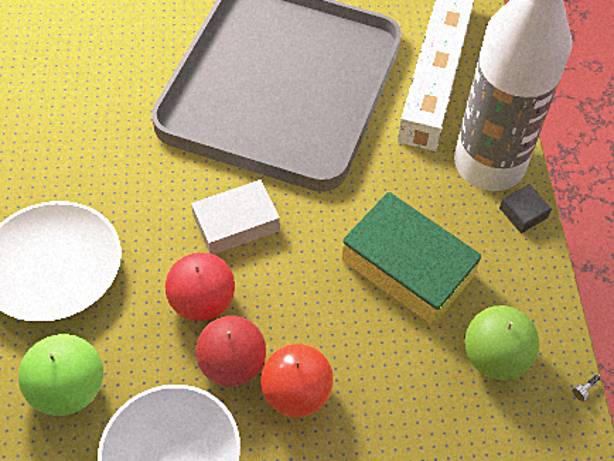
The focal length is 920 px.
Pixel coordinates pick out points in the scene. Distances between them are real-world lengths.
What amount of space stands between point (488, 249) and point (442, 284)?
9.0cm

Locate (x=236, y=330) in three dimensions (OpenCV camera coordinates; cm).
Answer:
(-5.8, 8.3, 78.1)

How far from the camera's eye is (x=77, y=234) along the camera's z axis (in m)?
0.883

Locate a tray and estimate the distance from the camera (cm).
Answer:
[279,84], 98.7 cm

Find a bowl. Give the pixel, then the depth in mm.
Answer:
[169,453], 777 mm

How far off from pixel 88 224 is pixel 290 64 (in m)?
0.283

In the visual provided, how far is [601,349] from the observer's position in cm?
180.6

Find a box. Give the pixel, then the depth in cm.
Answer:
(437, 65), 95.6 cm

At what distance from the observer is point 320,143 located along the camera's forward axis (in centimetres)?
94.7

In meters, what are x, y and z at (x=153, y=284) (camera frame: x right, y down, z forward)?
(-0.140, 0.050, 0.863)

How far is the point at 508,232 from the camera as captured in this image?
0.898 meters

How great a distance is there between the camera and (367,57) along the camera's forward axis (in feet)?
3.312

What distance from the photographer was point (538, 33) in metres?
0.745

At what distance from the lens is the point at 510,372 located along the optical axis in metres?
0.781

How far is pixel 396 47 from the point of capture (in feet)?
3.264

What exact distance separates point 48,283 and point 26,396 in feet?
0.417

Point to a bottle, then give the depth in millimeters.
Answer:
(519, 69), 768 millimeters
